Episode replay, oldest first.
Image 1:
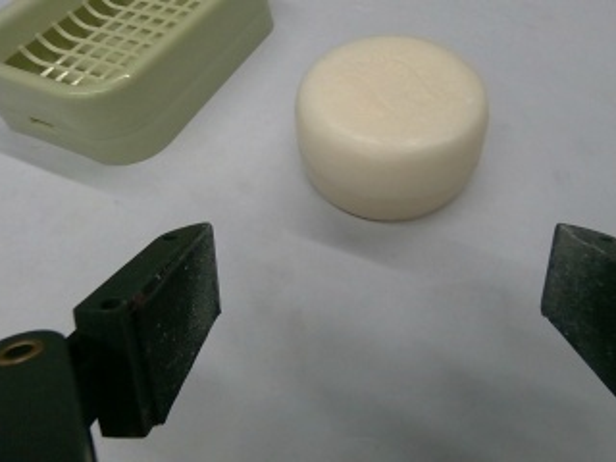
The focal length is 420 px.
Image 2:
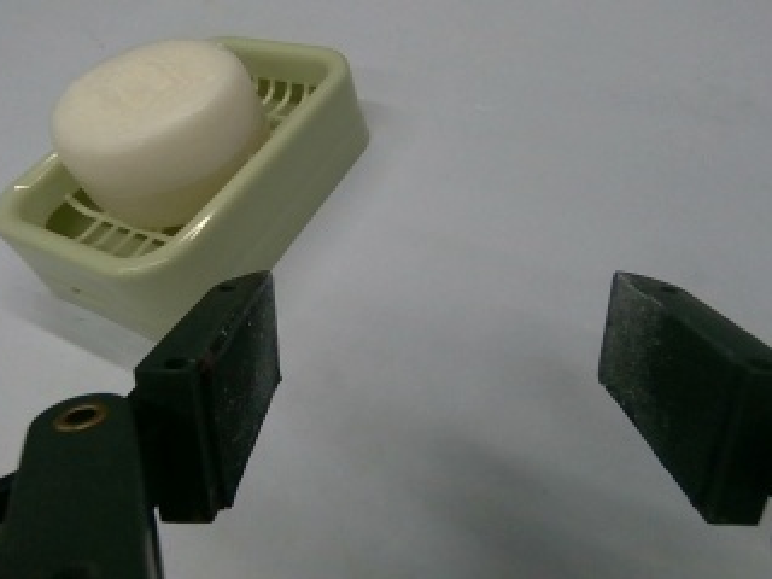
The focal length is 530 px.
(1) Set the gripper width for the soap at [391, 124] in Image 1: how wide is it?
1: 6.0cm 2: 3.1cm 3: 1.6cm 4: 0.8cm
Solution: 1
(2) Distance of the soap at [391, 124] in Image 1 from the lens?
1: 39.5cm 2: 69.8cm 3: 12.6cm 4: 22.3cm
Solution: 3
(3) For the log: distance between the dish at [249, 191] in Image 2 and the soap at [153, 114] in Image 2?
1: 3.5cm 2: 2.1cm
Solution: 1
